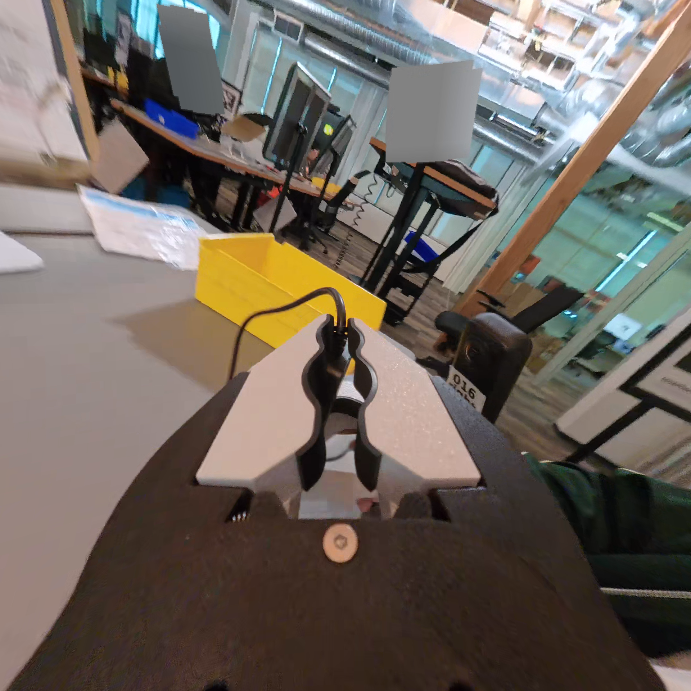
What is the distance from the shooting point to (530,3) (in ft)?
9.669

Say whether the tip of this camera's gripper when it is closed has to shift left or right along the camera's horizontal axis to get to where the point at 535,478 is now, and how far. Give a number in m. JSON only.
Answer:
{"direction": "right", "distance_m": 0.043}

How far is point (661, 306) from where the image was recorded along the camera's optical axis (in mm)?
3294

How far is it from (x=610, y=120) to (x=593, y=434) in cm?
247.6

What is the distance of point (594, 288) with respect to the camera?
4983 mm

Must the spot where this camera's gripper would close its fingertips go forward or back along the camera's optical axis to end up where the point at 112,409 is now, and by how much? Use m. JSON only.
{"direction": "forward", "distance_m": 0.115}

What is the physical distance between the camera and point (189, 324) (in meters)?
0.416

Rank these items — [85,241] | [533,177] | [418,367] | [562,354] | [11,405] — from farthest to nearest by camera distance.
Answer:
1. [533,177]
2. [562,354]
3. [85,241]
4. [11,405]
5. [418,367]

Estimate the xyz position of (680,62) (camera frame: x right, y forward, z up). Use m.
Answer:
(2.154, 1.865, 1.819)

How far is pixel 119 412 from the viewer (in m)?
0.268

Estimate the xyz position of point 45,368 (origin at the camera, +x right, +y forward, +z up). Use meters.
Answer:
(-0.279, 0.269, -0.021)

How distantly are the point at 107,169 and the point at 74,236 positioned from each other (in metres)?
2.425

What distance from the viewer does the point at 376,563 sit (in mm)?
48

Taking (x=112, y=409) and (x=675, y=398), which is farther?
(x=675, y=398)

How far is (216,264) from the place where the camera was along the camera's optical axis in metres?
0.424

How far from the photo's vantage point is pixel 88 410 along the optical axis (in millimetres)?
257

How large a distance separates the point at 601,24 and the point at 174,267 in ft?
14.347

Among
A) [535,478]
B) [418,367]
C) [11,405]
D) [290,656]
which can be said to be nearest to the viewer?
[290,656]

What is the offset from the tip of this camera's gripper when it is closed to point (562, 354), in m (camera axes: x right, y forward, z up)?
(2.651, 3.385, -0.122)

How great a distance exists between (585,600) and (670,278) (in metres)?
4.748

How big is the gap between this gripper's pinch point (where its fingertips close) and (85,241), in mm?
542

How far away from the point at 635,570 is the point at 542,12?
5305 mm

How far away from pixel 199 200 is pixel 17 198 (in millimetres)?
2641

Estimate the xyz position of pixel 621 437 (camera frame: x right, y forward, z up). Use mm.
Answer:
(2319, 2434, -772)

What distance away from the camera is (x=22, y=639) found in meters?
0.150

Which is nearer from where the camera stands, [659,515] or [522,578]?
[522,578]

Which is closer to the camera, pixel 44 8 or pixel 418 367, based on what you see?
pixel 418 367
